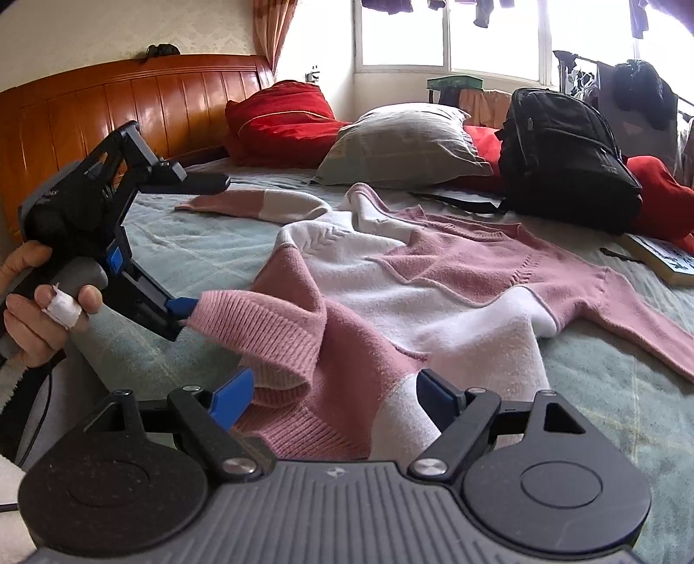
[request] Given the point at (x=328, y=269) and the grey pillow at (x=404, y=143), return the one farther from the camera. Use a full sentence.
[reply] From the camera's viewpoint, the farther of the point at (x=328, y=269) and the grey pillow at (x=404, y=143) is the grey pillow at (x=404, y=143).
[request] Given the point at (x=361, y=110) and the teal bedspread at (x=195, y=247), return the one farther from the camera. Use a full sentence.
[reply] From the camera's viewpoint, the farther of the point at (x=361, y=110) and the teal bedspread at (x=195, y=247) is the point at (x=361, y=110).
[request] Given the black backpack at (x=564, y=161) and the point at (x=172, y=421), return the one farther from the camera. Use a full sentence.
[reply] From the camera's viewpoint, the farther of the black backpack at (x=564, y=161) and the point at (x=172, y=421) is the black backpack at (x=564, y=161).
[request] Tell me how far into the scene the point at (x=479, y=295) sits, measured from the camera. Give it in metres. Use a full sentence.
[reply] The range from the camera to the point at (x=479, y=295) is 0.32 metres.
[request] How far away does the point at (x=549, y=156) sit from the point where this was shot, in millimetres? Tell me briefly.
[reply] The point at (x=549, y=156) is at a depth of 491 millimetres.
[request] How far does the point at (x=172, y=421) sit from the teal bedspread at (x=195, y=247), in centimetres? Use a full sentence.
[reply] As the crow flies, the teal bedspread at (x=195, y=247) to the point at (x=172, y=421) is 43 centimetres.
